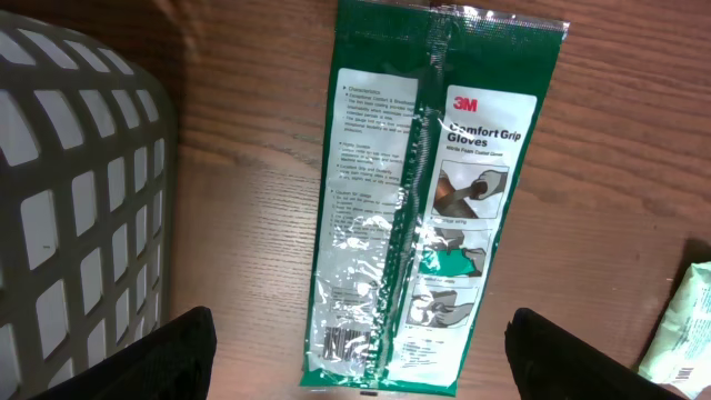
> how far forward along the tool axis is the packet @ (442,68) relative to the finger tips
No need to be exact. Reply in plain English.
About 168 mm along the axis.
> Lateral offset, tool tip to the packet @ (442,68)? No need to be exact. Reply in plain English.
54 mm right, approximately.
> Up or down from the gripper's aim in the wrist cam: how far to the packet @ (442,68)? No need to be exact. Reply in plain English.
Estimate: 47 mm up.
